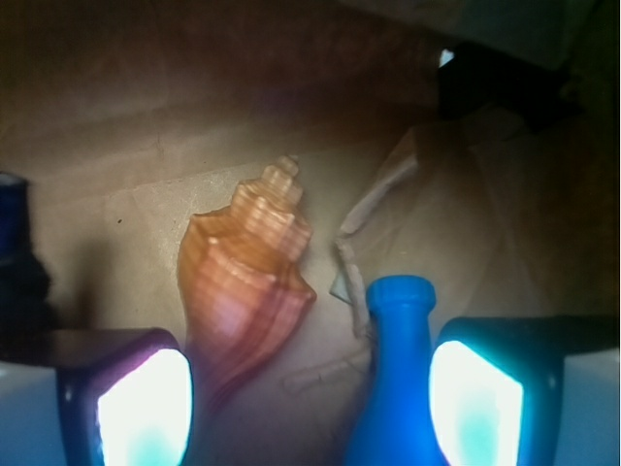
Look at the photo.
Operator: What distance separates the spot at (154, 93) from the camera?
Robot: ~12.4 centimeters
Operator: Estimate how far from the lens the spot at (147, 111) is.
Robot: ~12.5 centimeters
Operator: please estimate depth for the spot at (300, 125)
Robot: ~13.4 centimeters
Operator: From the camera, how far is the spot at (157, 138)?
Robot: ~12.7 centimeters
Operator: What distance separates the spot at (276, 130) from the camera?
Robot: ~13.3 centimeters
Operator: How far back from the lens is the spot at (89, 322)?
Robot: ~11.2 centimeters
